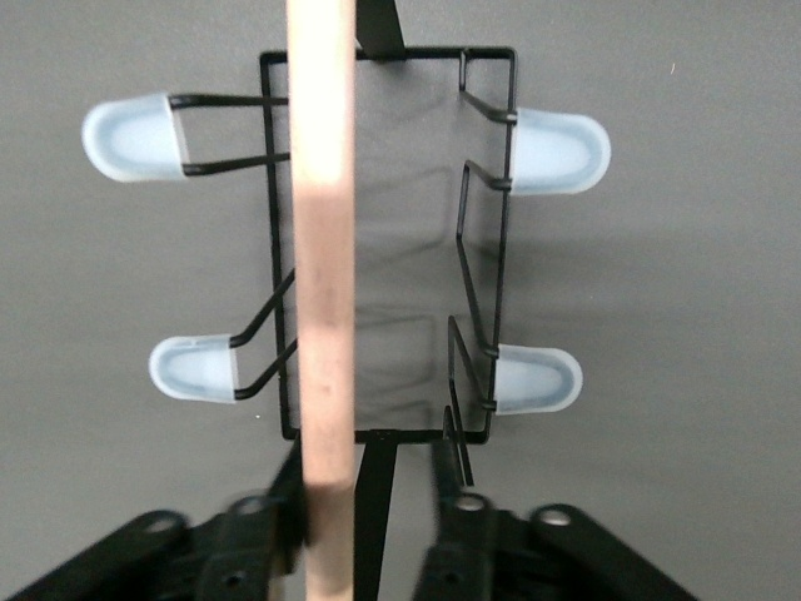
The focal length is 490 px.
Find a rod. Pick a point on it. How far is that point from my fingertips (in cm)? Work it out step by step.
Where the fingertips would meet: pixel (373, 489), depth ~ 16.4 cm
Rod: pixel (321, 252), depth ~ 9.9 cm
Forward = object depth - fingertip depth = 9.9 - 16.4 = -6.5 cm
Right of the fingertips ~ -0.7 cm
Down from the fingertips ~ -7.3 cm
Total distance = sqrt(forward**2 + right**2 + down**2) = sqrt((-6.5)**2 + (-0.7)**2 + (-7.3)**2) = 9.8 cm
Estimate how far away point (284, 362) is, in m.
0.30
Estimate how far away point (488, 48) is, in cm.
24.9
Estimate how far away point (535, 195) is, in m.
0.27
